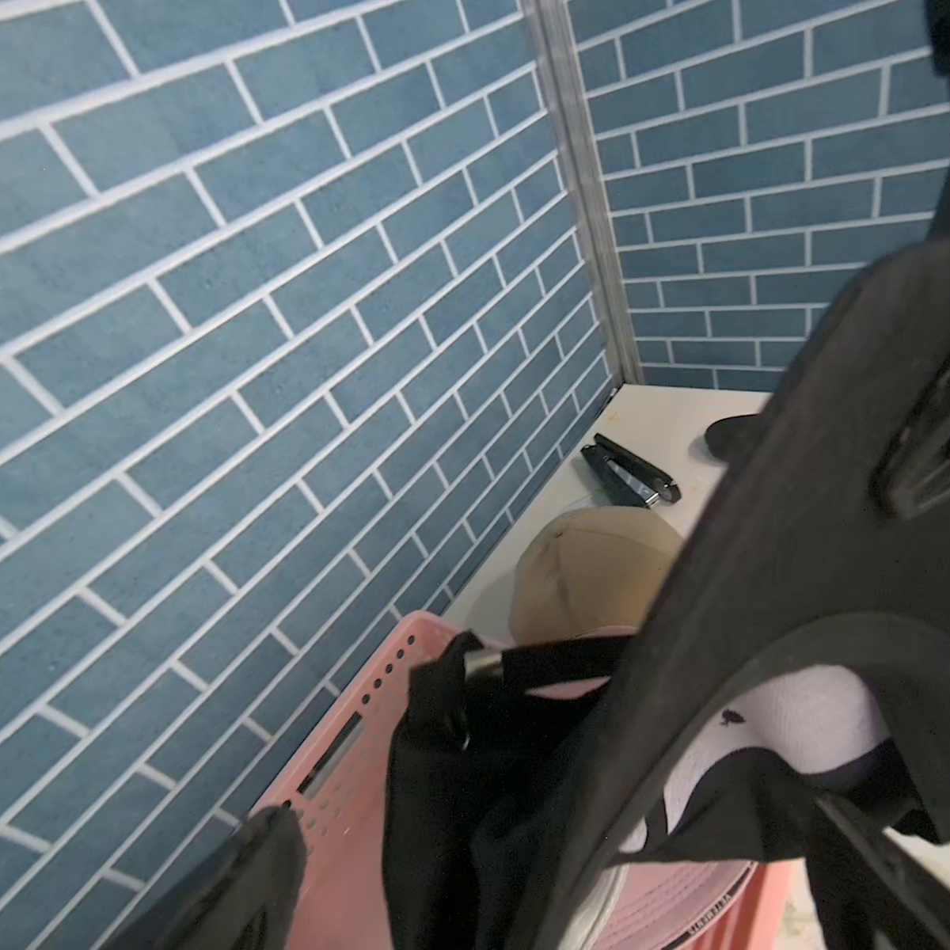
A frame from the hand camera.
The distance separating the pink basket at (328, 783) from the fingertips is forty-one centimetres.
